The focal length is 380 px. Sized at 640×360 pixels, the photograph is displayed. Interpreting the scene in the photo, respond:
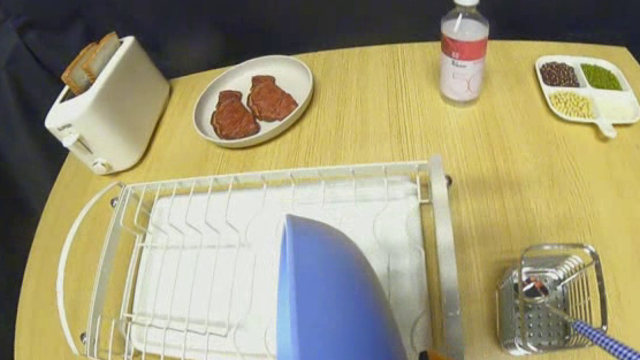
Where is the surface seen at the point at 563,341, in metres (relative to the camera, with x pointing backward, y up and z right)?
(-0.248, -0.160, 0.206)

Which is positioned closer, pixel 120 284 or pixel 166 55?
pixel 120 284

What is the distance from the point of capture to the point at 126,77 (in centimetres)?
52.8

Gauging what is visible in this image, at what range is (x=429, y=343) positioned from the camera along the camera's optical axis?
0.31 metres

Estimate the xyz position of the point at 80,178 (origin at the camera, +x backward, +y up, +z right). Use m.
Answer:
(-0.594, 0.011, -0.447)

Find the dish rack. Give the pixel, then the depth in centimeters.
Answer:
(235, 270), 40.4 centimeters

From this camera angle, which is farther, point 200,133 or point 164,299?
point 200,133

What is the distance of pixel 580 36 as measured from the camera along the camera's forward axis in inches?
20.74

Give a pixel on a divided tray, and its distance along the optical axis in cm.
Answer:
(587,89), 41.6 cm

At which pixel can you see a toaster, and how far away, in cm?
[108, 104], 48.7 cm

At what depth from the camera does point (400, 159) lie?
441 millimetres

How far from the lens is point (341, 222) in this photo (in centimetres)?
40.5

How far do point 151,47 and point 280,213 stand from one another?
60.2 cm

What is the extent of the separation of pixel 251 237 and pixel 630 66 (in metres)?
0.66

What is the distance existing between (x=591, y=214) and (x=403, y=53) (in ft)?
1.31

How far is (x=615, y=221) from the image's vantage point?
31.7 centimetres

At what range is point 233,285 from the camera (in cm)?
39.4

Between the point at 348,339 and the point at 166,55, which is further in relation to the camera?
the point at 166,55

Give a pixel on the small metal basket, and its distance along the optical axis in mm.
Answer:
(551, 299), 276 mm

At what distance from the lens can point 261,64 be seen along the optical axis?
601mm

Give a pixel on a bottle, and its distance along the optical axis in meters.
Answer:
(464, 46), 0.382 meters

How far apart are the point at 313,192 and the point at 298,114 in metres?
0.14
